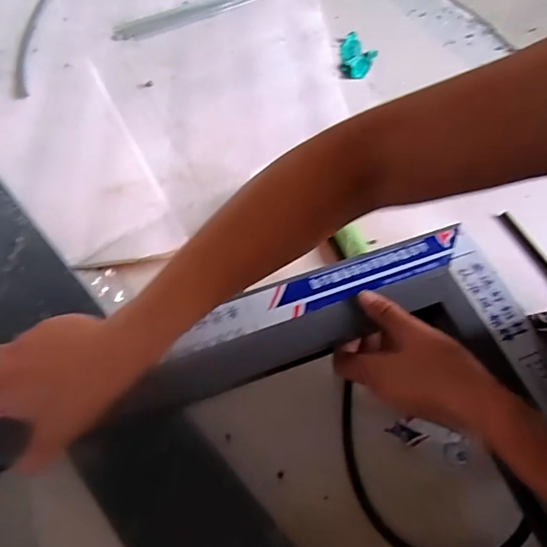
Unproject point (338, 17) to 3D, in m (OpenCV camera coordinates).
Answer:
(0.129, -0.511, 0.774)

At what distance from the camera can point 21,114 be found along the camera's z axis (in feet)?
2.013

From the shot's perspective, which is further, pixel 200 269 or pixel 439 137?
pixel 200 269

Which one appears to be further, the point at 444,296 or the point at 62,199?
the point at 62,199

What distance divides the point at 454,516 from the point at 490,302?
0.670 ft

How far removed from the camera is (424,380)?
0.344 meters

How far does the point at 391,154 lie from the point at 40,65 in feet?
2.273

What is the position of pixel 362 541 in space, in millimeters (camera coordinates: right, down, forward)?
(77, 235, 457)

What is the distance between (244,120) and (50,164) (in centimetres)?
29.9

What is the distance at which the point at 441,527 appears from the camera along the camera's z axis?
462mm

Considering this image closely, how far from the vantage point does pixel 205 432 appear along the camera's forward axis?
0.464 metres

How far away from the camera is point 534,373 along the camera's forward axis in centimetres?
38.8

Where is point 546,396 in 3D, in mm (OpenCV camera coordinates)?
(210, 88, 379)

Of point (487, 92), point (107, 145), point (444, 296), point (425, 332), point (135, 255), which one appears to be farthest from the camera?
point (107, 145)

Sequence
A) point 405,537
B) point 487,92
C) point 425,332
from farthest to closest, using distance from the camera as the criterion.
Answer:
point 405,537
point 425,332
point 487,92

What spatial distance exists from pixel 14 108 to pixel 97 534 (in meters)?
0.593

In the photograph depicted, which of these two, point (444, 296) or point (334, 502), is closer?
point (444, 296)

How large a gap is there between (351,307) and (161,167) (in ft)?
1.185

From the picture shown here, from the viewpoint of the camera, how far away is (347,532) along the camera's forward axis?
458 mm

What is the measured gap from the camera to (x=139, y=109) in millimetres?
644

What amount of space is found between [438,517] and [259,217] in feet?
1.133

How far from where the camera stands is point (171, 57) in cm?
67.4

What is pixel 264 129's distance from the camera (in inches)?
24.71
